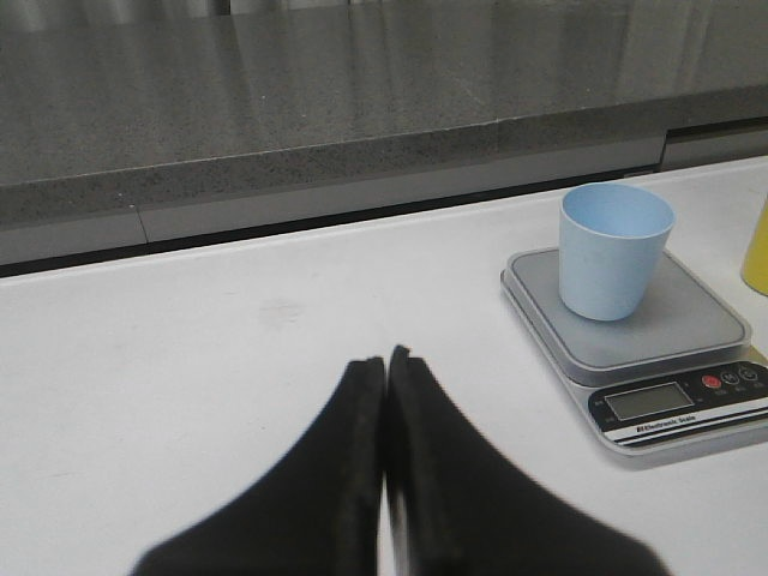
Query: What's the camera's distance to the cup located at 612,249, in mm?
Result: 401 millimetres
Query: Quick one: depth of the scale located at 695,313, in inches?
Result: 17.7 inches
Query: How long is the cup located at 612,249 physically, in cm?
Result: 10.1 centimetres
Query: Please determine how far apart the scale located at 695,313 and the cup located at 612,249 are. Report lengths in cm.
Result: 10.5 centimetres
